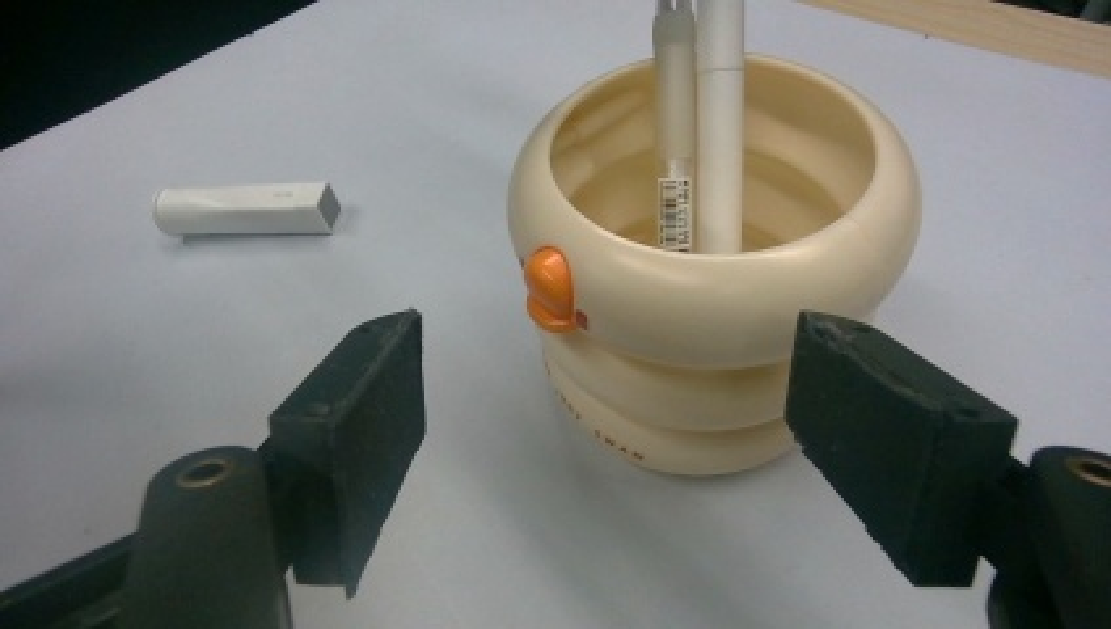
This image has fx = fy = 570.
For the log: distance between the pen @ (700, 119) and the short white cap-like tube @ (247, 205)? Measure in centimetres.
roughly 22.5 centimeters

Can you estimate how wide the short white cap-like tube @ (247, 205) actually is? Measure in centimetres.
The short white cap-like tube @ (247, 205): about 2.3 centimeters.

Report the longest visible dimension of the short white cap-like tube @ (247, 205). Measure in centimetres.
9.1 centimeters, roughly.

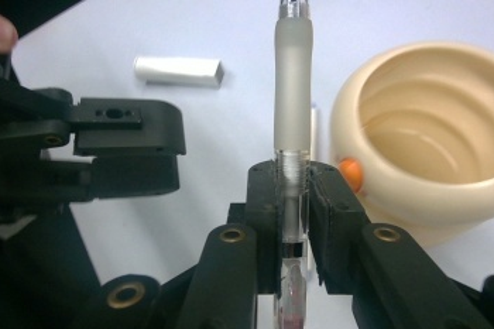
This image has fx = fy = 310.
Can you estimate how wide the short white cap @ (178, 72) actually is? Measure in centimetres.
The short white cap @ (178, 72): about 2.7 centimeters.

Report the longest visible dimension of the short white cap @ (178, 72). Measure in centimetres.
9.0 centimeters, roughly.

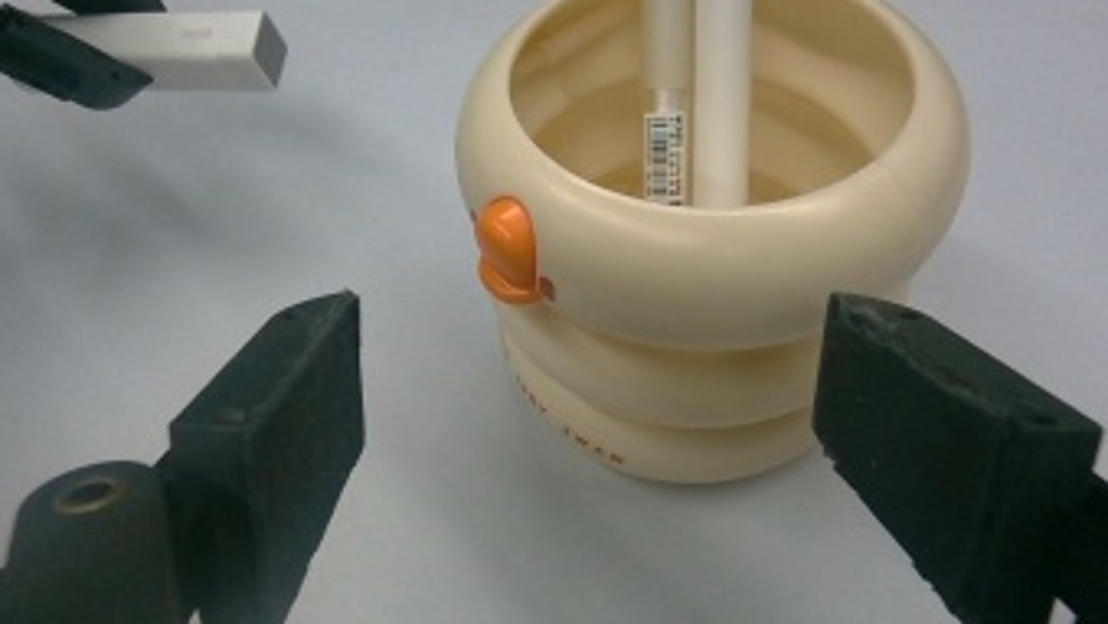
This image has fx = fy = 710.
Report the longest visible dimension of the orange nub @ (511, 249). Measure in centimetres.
2.0 centimeters, roughly.

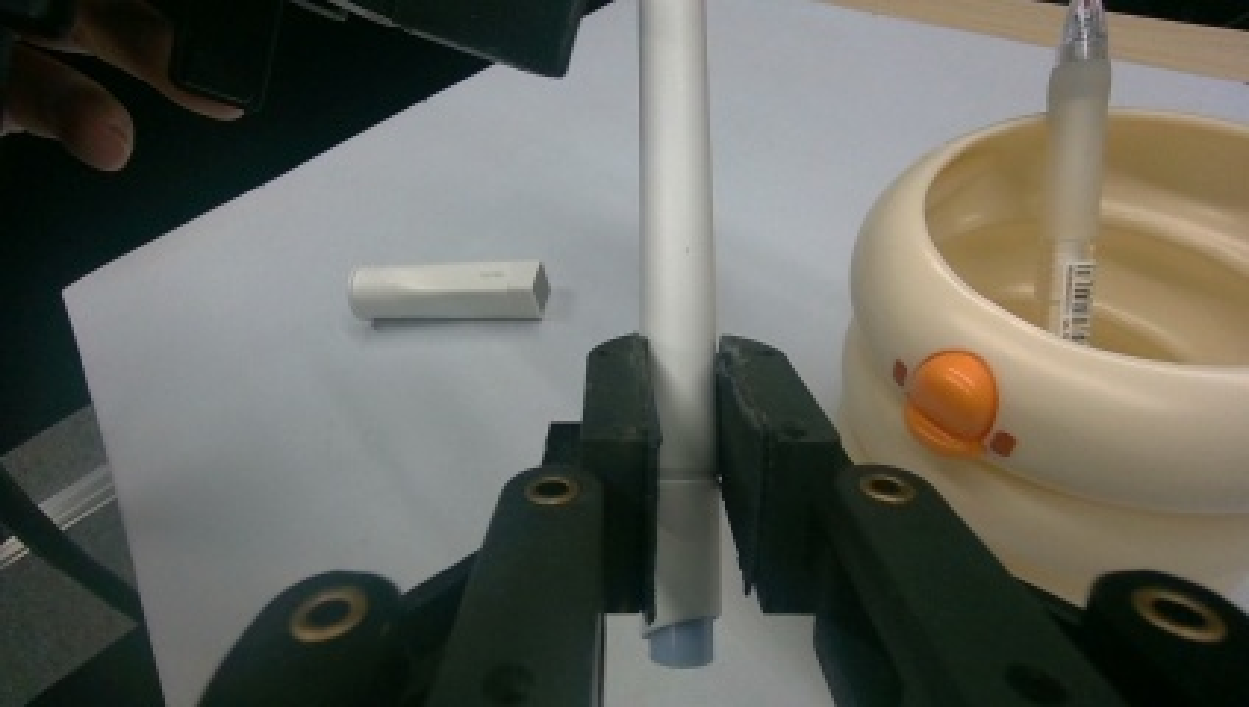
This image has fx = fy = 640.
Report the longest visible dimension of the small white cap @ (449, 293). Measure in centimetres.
9.1 centimeters, roughly.

